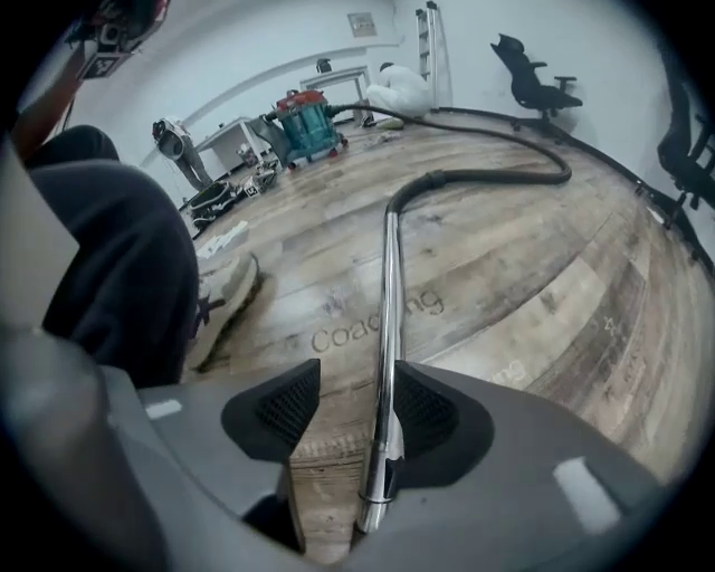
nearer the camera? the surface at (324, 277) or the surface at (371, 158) the surface at (324, 277)
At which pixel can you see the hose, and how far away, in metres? (492, 177), 0.367 m
